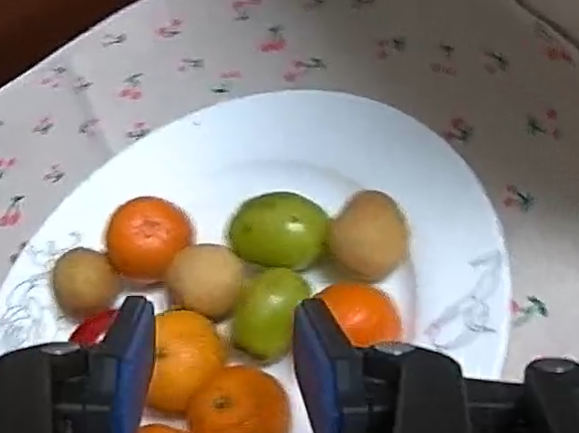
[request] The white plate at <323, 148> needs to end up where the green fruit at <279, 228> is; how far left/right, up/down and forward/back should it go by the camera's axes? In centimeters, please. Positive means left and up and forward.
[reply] [+2, -3, -4]
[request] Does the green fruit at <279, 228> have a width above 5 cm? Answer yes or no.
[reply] no
